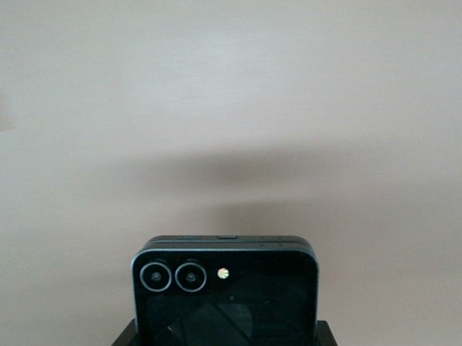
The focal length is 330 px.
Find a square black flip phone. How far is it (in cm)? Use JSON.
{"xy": [225, 305], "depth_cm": 12.8}
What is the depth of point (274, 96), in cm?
26.1
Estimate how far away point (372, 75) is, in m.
0.262
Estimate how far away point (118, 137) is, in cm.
26.1
